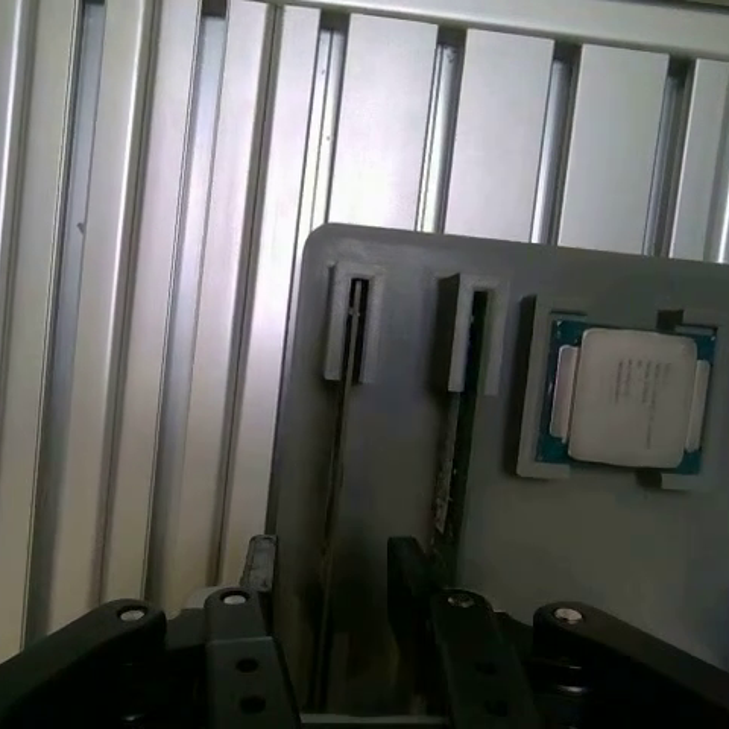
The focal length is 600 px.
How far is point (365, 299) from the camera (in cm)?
17.6
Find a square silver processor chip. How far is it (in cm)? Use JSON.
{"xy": [635, 375], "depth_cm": 18.5}
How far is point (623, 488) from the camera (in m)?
0.201
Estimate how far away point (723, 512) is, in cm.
20.2
